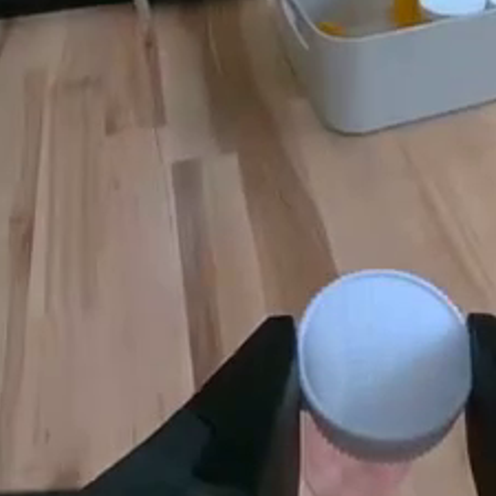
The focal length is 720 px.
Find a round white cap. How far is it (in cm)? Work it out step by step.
Pixel: (382, 333)
Edges: (384, 272), (384, 459)
Size in the image = 459 - 272 = 187 px
True size ~ 2.6 cm
Depth = focal length * true size / size in the image = 720 * 2.6 / 187 = 10.0 cm
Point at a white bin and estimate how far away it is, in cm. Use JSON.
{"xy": [386, 78], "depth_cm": 45.3}
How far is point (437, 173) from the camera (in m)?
0.46
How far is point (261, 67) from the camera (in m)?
0.55
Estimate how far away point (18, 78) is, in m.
0.54
